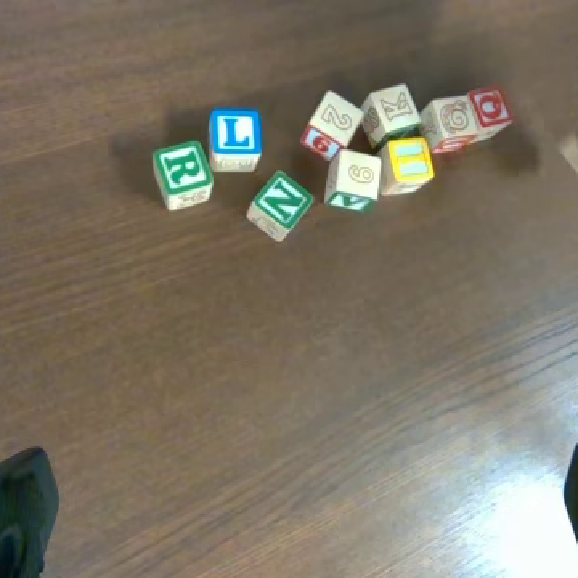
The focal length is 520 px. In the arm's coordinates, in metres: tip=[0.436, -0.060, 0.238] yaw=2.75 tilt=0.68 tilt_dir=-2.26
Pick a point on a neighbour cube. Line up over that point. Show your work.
Neighbour cube: pixel (283, 201)
Spot straight below the gripper: (221, 415)
Offset right in the image ≈ 0.031 m
Offset up in the image ≈ 0.134 m
Image right, in the arm's axes = (cos(yaw), sin(yaw)) = (cos(2.75), sin(2.75)) = (-0.924, 0.382)
Image up, in the arm's axes = (-sin(yaw), cos(yaw)) = (-0.382, -0.924)
Move = offset right × image right + offset up × image up = 0.031 × (-0.924, 0.382) + 0.134 × (-0.382, -0.924) = (-0.080, -0.112) m
Target = tip + move = (0.436, -0.060) + (-0.080, -0.112) = (0.356, -0.172) m
Distance to move = √((-0.080)² + (-0.112)²) = 0.138 m
Lined up before moving (within 0.02 m)? 0.138 ≥ 0.02, so no
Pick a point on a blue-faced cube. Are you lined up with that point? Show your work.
Blue-faced cube: pixel (236, 130)
Spot straight below the gripper: (221, 415)
Offset right in the image ≈ 0.000 m
Offset up in the image ≈ 0.178 m
Image right, in the arm's axes = (cos(yaw), sin(yaw)) = (cos(2.75), sin(2.75)) = (-0.924, 0.382)
Image up, in the arm's axes = (-sin(yaw), cos(yaw)) = (-0.382, -0.924)
Move = offset right × image right + offset up × image up = 0.000 × (-0.924, 0.382) + 0.178 × (-0.382, -0.924) = (-0.068, -0.164) m
Target = tip + move = (0.436, -0.060) + (-0.068, -0.164) = (0.368, -0.224) m
Distance to move = √((-0.068)² + (-0.164)²) = 0.178 m
Lined up (within 0.02 m)? 0.178 ≥ 0.02, so no
